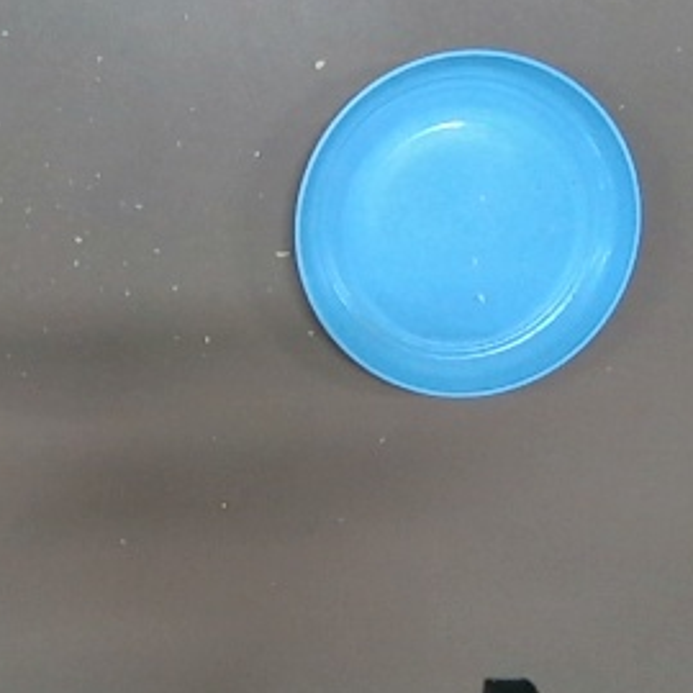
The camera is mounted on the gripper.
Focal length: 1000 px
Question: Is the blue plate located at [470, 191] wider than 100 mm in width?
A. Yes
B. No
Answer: A

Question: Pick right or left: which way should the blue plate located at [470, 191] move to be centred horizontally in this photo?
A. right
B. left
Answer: B

